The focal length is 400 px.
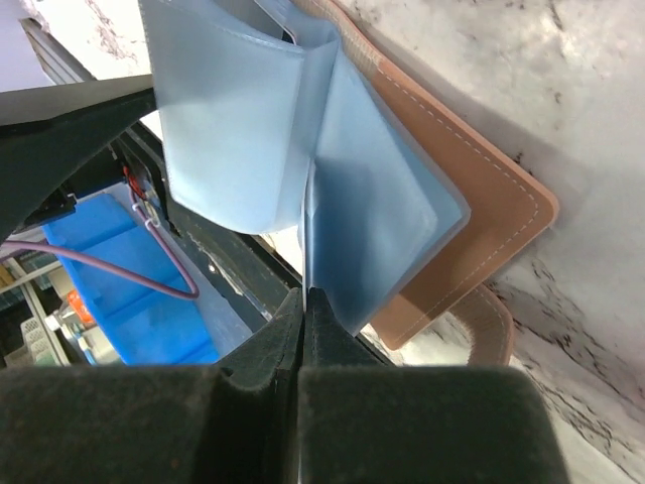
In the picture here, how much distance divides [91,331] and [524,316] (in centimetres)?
243.0

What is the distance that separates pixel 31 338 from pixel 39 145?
2785mm

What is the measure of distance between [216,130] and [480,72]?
8.7 cm

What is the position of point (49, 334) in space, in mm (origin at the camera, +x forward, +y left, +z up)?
(2277, 1603, -524)

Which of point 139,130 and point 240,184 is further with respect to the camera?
point 139,130

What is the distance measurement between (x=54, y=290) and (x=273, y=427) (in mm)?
3002

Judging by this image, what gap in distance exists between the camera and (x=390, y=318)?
0.152 metres

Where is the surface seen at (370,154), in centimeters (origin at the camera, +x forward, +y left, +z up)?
(11.6, -1.3, 2.6)

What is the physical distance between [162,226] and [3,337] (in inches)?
109.09

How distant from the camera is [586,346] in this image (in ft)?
0.345

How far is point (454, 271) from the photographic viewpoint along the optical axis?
4.62 inches

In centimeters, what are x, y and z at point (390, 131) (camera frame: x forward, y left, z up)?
(10.9, -1.8, 3.1)

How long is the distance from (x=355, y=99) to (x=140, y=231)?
20.91 inches

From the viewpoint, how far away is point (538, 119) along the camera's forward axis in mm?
86

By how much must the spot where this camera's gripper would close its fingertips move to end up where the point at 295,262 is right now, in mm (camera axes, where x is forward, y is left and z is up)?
(76, 11, 9)

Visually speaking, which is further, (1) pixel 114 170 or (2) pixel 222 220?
(1) pixel 114 170

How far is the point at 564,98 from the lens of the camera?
0.263ft

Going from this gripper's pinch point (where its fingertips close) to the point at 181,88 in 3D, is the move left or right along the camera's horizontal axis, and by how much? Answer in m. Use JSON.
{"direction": "left", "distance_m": 0.041}

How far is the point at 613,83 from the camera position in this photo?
0.239 feet

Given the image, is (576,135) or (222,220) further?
(222,220)

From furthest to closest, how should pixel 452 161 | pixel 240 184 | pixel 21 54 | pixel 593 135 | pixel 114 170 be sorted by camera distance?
pixel 21 54
pixel 114 170
pixel 240 184
pixel 452 161
pixel 593 135

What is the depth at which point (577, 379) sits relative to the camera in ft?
0.369

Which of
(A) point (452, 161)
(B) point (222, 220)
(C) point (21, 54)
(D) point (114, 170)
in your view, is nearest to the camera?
(A) point (452, 161)

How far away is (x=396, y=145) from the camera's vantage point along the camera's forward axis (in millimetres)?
108

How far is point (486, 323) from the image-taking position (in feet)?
0.394

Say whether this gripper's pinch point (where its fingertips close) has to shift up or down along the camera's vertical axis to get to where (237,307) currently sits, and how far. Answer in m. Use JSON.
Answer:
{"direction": "down", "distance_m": 0.040}

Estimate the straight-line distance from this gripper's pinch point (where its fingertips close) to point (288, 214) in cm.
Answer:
3.9
